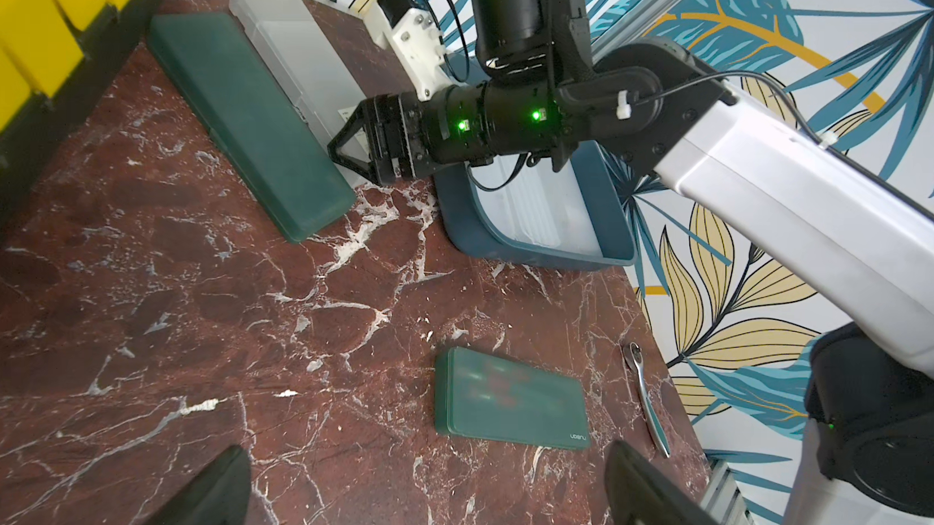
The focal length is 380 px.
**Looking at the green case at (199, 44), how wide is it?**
Approximately 7.4 cm.

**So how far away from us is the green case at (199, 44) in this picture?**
Roughly 30.9 cm from the viewpoint.

